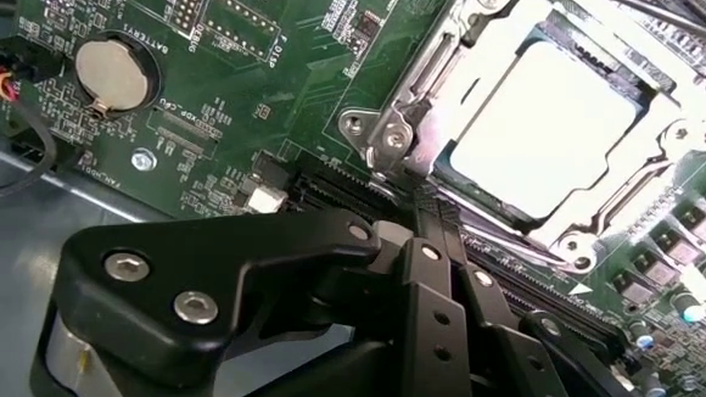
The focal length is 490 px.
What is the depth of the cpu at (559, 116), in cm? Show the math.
Physical span ≈ 4.3 cm
Opposite edges: (499, 198), (593, 72)
Apparent span = sqrt((593 - 499)^2 + (198 - 72)^2) = 157 px
Depth = focal length * physical span / apparent span = 490 * 4.3 / 157 = 13.4 cm
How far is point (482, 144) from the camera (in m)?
0.141
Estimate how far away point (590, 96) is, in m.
0.133
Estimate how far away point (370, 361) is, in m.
0.084
